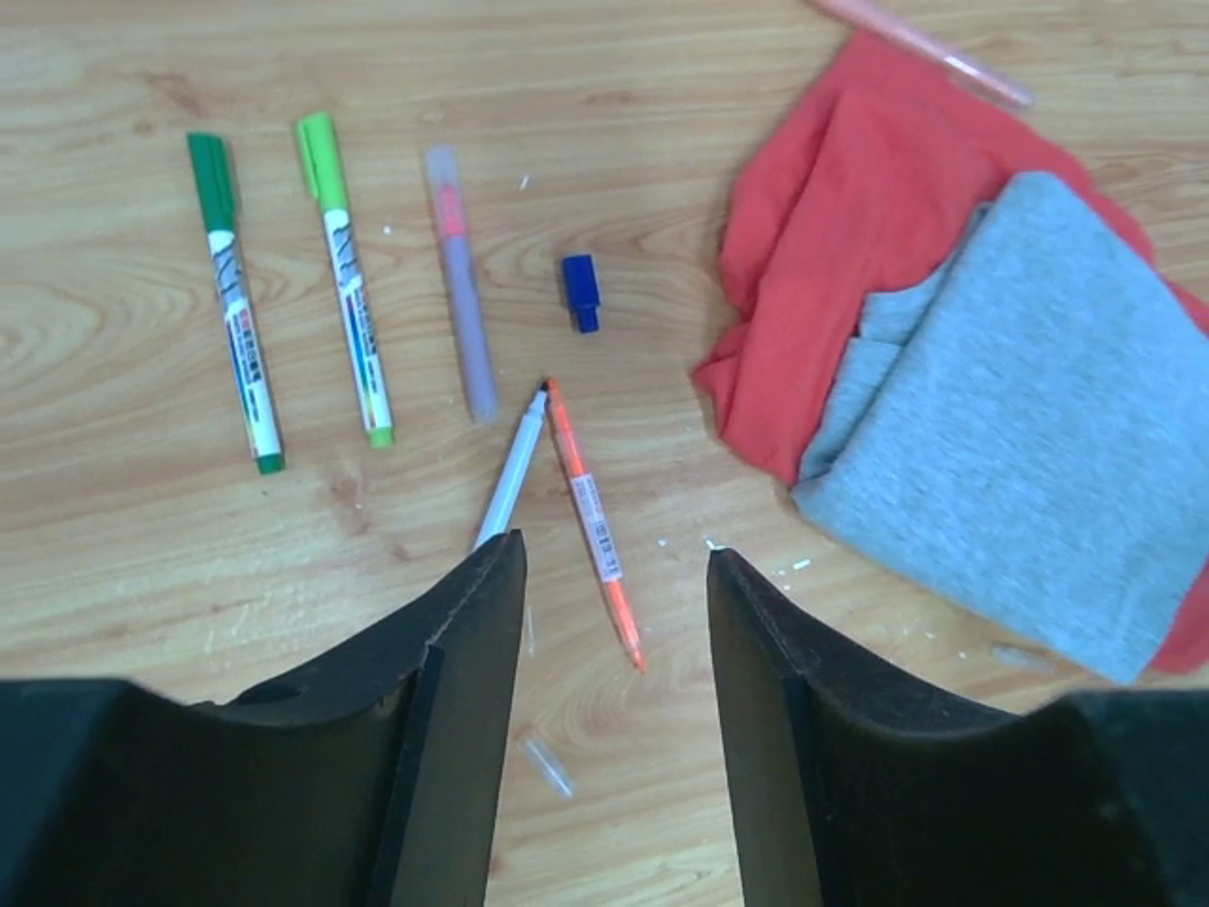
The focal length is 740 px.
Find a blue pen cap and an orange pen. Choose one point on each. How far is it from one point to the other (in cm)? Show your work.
Blue pen cap: at (580, 288), depth ≈ 32.3 cm
Orange pen: at (580, 480), depth ≈ 32.4 cm
Gap across the image ≈ 8.4 cm
Depth gap = 32.4 - 32.3 = 0.1 cm
Total distance = sqrt(gap across the image^2 + depth gap^2) = sqrt(8.4^2 + 0.1^2) = 8.4 cm
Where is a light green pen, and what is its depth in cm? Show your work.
Pixel: (316, 133)
Edges: (311, 116), (382, 446)
Apparent span = sqrt((382 - 311)^2 + (446 - 116)^2) = 338 px
Physical span ≈ 13.9 cm
Distance from the camera = focal length * physical span / apparent span = 740 * 13.9 / 338 = 30.4 cm
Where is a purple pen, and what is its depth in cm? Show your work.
Pixel: (442, 161)
Edges: (438, 145), (486, 421)
Apparent span = sqrt((486 - 438)^2 + (421 - 145)^2) = 280 px
Physical span ≈ 12.0 cm
Distance from the camera = focal length * physical span / apparent span = 740 * 12.0 / 280 = 31.7 cm
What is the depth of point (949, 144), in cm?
34.1
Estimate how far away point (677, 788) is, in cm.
33.9
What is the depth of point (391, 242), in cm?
31.8
